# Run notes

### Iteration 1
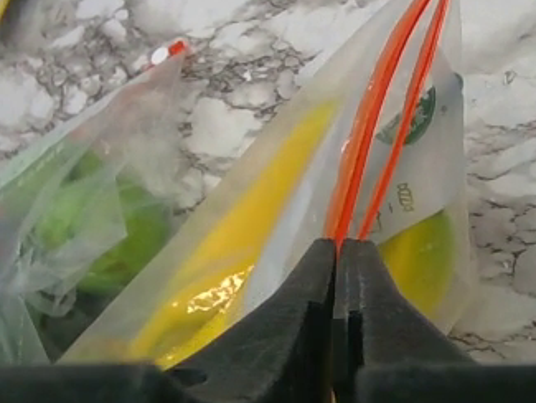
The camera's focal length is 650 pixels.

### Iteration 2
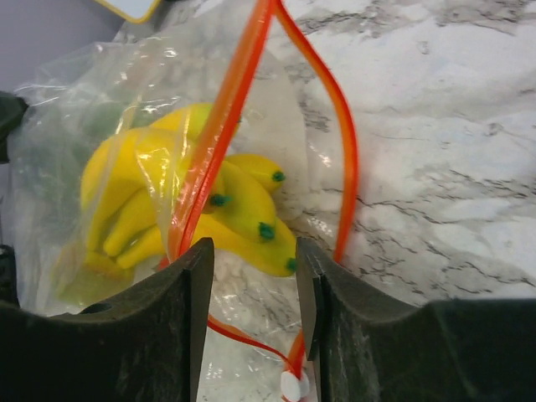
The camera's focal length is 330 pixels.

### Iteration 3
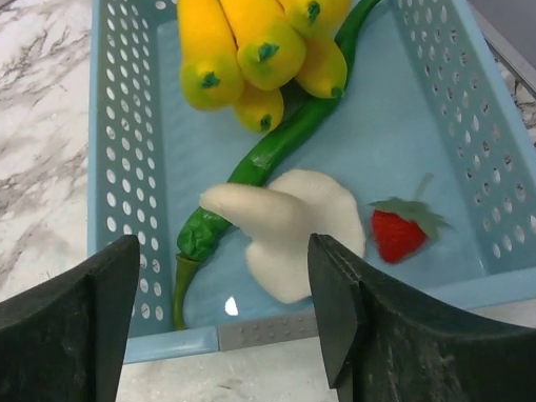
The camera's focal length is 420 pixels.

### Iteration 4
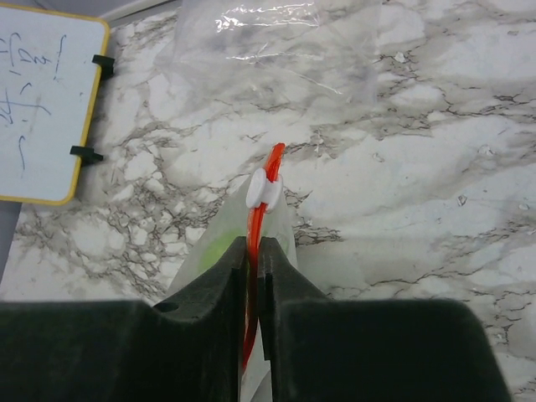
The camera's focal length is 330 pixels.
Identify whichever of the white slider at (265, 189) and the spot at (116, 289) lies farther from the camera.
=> The spot at (116, 289).
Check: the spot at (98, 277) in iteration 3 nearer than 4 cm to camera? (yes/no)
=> No.
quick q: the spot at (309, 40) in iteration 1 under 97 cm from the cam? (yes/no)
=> Yes.
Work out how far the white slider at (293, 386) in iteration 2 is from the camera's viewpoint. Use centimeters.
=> 19.1 cm.
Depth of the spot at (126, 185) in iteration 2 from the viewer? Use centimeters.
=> 20.4 cm.
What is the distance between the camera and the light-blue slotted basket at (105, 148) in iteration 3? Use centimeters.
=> 23.4 cm.
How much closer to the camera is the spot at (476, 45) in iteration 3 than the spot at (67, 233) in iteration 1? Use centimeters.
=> 14.5 cm.
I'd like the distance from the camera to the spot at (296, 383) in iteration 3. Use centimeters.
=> 24.3 cm.
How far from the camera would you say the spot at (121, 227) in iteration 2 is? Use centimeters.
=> 22.1 cm.
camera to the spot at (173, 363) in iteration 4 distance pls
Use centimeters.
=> 4.0 cm.
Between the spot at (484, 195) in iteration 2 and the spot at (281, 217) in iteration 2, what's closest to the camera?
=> The spot at (484, 195) in iteration 2.
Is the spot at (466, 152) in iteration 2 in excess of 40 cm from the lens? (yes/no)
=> No.
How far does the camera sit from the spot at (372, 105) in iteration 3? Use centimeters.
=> 28.6 cm.
